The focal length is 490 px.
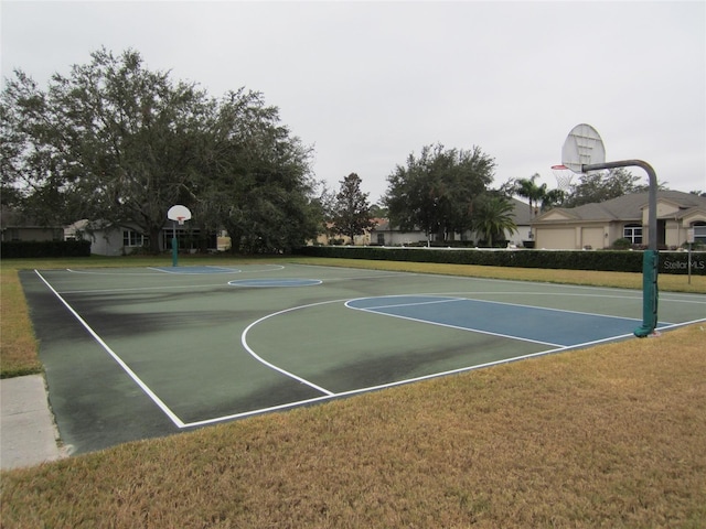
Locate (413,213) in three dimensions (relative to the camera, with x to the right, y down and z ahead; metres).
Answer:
(6.30, -5.37, 51.19)

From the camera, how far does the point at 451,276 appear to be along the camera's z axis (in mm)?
22734

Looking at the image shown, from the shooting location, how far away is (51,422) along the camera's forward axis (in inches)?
181

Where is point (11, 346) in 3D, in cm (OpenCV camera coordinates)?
(-521, 125, 746)

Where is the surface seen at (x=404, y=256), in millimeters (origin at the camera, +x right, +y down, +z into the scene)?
(3694, -596, 35188)

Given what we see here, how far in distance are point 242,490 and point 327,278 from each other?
18983 millimetres

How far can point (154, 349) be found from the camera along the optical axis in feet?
25.4

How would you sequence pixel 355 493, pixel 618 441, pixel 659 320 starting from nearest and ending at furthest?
pixel 355 493, pixel 618 441, pixel 659 320

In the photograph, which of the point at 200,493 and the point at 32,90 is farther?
the point at 32,90

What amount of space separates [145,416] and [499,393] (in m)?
3.53

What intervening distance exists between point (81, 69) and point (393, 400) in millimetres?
40991

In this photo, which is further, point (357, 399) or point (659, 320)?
point (659, 320)

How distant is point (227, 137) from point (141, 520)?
4007 centimetres

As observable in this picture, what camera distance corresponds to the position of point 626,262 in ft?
75.1

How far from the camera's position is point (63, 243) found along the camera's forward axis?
3969cm

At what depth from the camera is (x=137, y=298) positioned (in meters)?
14.5

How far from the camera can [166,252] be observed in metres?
44.8

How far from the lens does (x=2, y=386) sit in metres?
5.68

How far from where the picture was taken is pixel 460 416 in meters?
4.37

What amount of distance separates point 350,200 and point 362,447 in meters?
65.8

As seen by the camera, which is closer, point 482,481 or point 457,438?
point 482,481

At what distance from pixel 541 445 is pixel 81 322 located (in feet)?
32.3

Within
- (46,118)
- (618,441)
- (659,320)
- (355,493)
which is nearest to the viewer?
(355,493)
